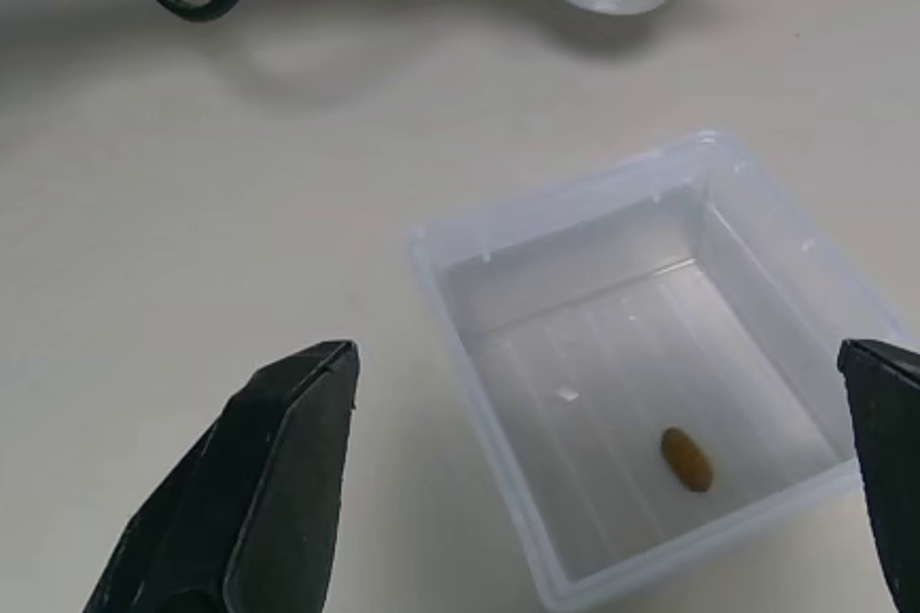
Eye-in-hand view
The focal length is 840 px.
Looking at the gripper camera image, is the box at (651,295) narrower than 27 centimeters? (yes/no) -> yes
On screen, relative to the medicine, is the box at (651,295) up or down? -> up
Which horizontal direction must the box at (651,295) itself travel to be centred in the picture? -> left
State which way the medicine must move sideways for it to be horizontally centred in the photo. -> left
